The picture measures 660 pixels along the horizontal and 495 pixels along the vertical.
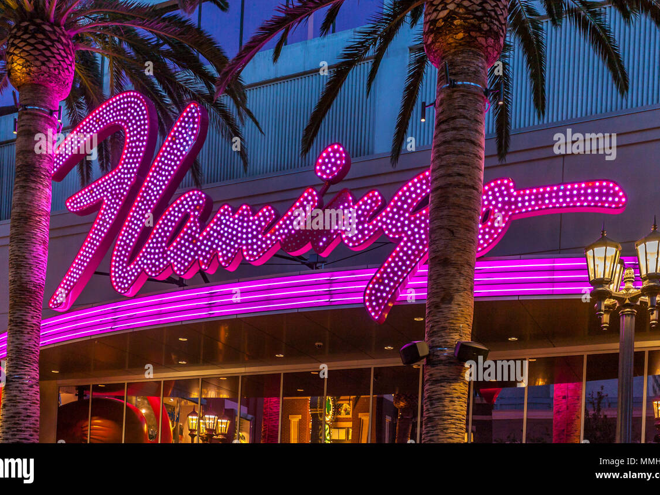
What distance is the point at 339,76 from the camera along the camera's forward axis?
1561 cm

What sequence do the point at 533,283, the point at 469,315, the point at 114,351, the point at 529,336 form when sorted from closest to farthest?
the point at 469,315 → the point at 533,283 → the point at 529,336 → the point at 114,351

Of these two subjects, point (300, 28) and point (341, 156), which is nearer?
point (341, 156)

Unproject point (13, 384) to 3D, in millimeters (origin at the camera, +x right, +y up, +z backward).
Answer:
(-5043, -2178, -14462)

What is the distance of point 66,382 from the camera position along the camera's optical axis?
980 inches

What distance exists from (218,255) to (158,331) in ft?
7.16

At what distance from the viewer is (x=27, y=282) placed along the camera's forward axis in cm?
1501

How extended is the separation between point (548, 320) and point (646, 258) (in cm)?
454

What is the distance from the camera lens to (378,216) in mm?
15943

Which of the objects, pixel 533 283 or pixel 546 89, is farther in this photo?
pixel 546 89

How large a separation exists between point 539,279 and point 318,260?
7217 mm

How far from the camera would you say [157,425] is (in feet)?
75.6

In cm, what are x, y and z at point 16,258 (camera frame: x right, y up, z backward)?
(-524, -19, -1514)

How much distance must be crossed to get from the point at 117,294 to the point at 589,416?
1233 cm

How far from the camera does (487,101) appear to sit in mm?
12287

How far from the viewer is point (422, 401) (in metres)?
19.6

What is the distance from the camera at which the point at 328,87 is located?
16.0 meters

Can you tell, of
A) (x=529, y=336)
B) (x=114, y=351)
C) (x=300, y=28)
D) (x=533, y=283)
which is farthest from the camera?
(x=300, y=28)

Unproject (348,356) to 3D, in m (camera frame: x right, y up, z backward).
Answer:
(0.40, -2.39, -19.97)

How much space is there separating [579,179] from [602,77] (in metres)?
2.87

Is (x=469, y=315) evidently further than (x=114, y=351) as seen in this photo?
No

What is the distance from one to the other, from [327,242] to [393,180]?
428cm

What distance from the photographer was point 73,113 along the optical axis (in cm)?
2192
